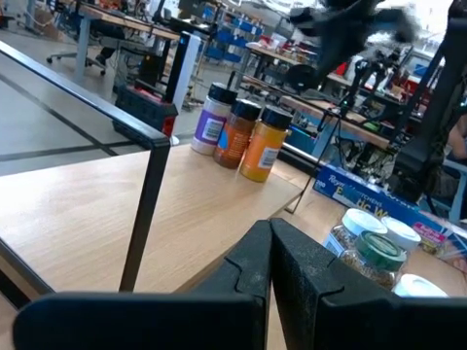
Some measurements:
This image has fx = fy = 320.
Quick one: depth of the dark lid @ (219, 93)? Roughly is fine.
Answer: 0.47 m.
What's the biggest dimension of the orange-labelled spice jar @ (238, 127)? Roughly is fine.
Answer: 0.10 m.
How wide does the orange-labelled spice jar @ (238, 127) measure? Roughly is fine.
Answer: 0.04 m.
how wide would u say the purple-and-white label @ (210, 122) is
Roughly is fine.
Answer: 0.04 m.
